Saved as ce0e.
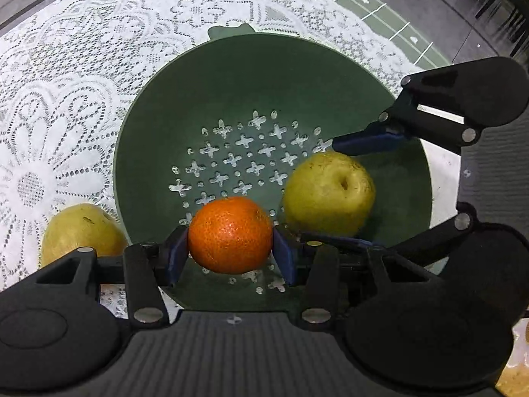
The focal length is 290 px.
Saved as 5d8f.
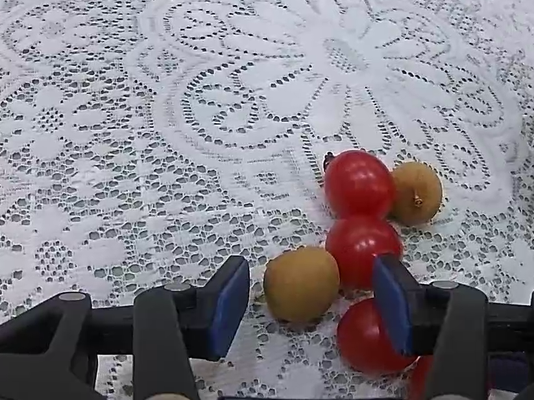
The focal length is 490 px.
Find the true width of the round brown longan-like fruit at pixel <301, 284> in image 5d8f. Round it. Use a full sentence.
The round brown longan-like fruit at pixel <301, 284> in image 5d8f has a width of 3 centimetres.
